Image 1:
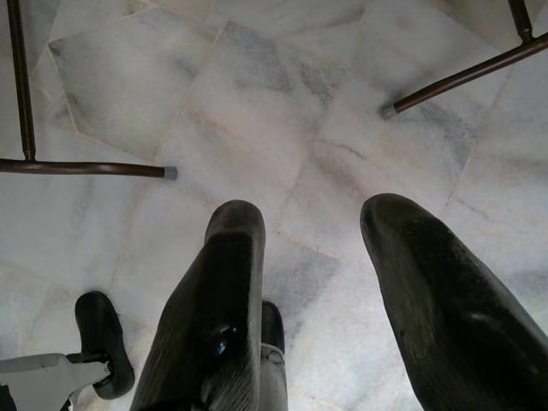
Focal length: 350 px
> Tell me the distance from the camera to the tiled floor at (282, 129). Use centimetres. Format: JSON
{"result_cm": 67.4}
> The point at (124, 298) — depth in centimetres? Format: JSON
{"result_cm": 65.0}
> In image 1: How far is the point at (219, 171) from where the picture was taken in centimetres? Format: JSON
{"result_cm": 67.0}
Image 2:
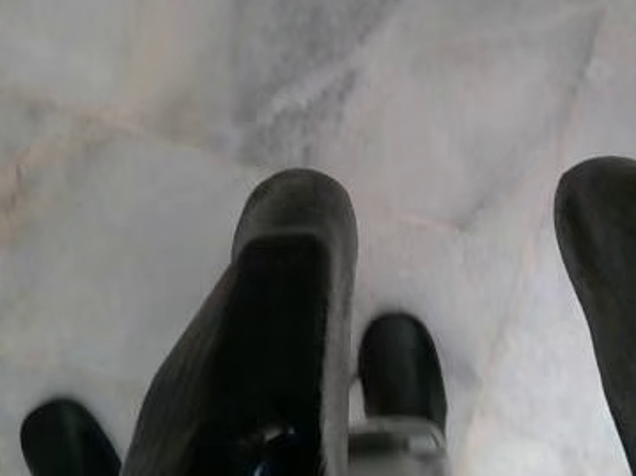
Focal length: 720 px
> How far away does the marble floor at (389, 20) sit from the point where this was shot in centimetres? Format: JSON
{"result_cm": 65.6}
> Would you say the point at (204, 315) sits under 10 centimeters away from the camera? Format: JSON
{"result": true}
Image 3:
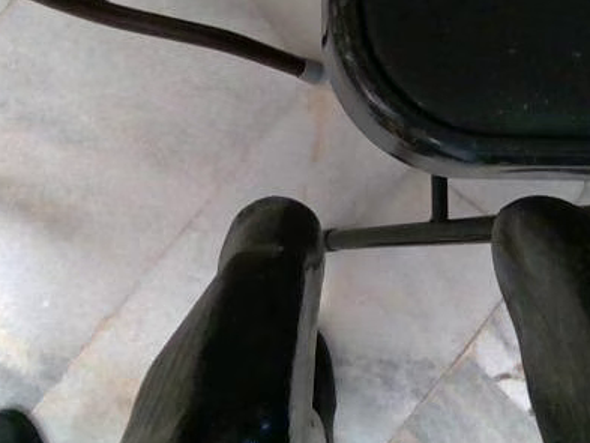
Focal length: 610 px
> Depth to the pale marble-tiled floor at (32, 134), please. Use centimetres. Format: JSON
{"result_cm": 68.0}
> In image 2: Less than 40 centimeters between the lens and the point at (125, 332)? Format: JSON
{"result": false}
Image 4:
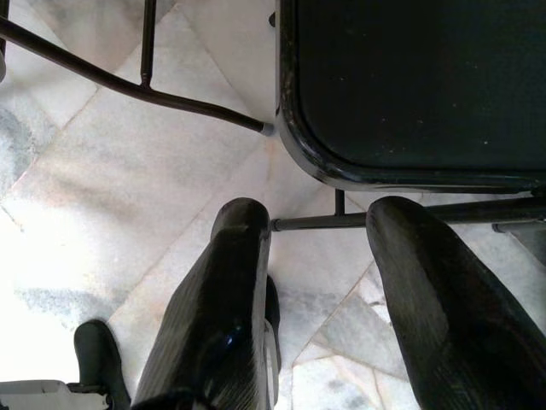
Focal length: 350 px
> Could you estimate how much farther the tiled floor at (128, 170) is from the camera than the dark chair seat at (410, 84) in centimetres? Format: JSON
{"result_cm": 39.8}
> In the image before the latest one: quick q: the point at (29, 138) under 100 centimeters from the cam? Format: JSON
{"result": true}
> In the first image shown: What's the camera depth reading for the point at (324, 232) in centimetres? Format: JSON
{"result_cm": 65.0}
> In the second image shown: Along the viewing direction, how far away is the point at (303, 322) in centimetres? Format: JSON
{"result_cm": 6.7}
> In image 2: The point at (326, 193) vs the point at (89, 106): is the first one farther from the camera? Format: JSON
{"result": false}
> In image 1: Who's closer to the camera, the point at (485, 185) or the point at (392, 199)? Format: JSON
{"result": "point at (392, 199)"}
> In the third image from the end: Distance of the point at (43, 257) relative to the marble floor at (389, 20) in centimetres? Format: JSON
{"result_cm": 39.3}
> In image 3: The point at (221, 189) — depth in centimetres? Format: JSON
{"result_cm": 66.3}
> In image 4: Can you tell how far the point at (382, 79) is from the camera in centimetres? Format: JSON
{"result_cm": 26.9}
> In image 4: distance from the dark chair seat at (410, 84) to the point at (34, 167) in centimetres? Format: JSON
{"result_cm": 70.8}
